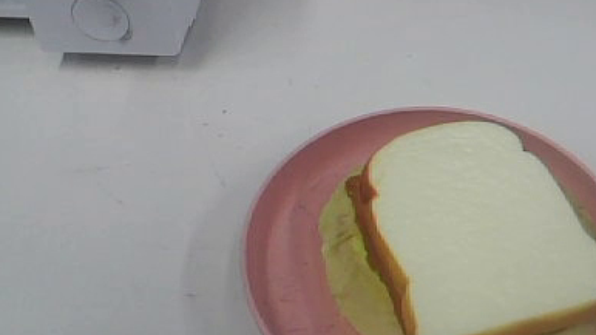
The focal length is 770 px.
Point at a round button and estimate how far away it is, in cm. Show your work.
Position in the image: (101, 17)
Edges: (73, 18), (128, 18)
Size in the image = 128 − 73 = 55 px
Physical size ≈ 3.5 cm
Depth = focal length × physical size ÷ size in the image = 770 × 3.5 ÷ 55 = 49.0 cm
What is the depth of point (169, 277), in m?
0.423
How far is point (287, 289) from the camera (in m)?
0.411
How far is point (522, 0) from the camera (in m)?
0.599
